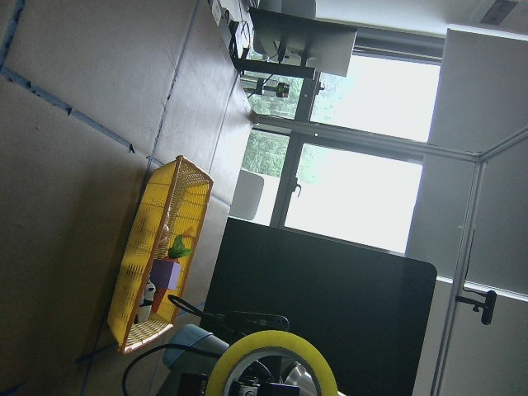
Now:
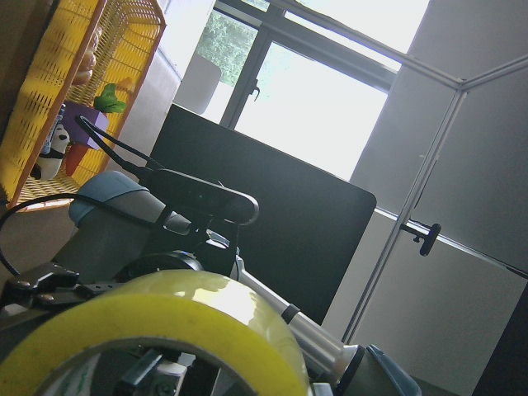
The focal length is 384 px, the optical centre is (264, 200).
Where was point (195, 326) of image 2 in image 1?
out of view
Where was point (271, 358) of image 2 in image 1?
out of view
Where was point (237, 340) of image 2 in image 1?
out of view
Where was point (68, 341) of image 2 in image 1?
out of view
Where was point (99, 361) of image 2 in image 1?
out of view
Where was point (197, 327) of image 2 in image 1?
out of view
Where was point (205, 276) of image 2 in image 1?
out of view
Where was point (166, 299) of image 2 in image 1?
out of view
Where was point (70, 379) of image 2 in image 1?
out of view
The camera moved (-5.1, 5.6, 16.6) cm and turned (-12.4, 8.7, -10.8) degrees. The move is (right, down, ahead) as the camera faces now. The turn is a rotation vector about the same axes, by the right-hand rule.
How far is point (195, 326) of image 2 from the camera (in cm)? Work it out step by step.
Match in image 1: out of view, so can't triangulate
Depth by eye ≈ 11.7 cm
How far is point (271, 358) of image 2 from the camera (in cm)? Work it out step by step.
Match in image 1: out of view, so can't triangulate
Depth by eye ≈ 11.7 cm
